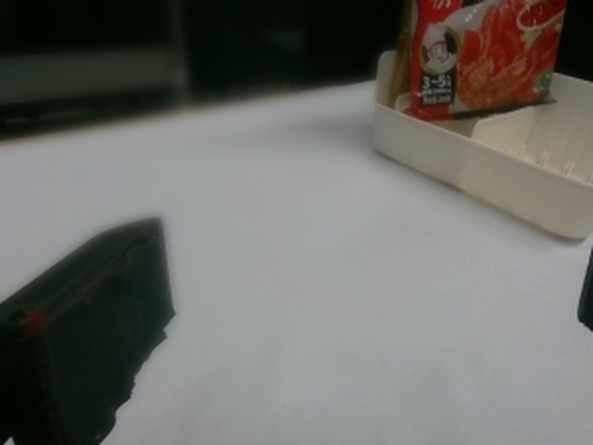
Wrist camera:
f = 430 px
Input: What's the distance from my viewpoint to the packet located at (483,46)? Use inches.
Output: 13.8 inches
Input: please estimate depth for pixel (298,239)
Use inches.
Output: 11.5 inches
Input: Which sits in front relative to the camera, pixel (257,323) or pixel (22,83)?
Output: pixel (257,323)
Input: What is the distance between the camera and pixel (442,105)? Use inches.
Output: 14.5 inches
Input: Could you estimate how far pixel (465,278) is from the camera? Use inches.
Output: 10.5 inches
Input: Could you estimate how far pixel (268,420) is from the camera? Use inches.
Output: 7.1 inches
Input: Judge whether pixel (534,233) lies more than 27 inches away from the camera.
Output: nope
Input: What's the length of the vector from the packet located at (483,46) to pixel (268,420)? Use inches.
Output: 13.2 inches
